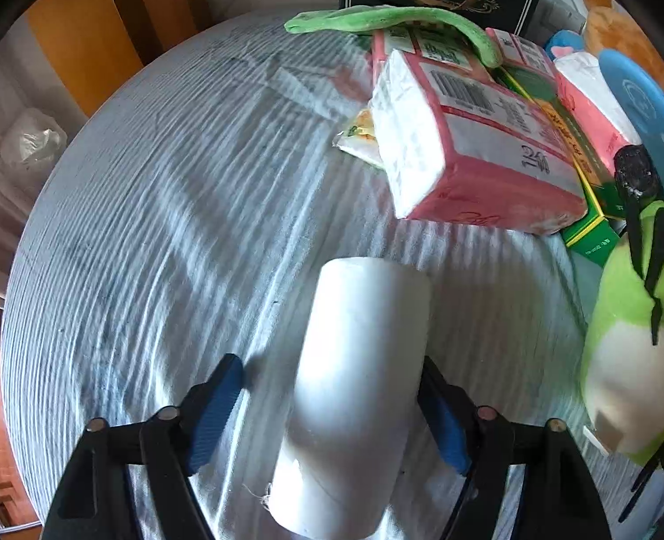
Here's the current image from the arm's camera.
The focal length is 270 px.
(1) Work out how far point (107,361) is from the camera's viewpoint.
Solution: 10.9 cm
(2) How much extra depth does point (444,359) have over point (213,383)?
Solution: 2.9 cm
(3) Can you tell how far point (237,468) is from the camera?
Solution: 9.6 cm
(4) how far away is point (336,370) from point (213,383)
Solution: 4.6 cm
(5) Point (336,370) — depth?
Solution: 8.2 cm
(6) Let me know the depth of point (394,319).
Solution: 8.7 cm
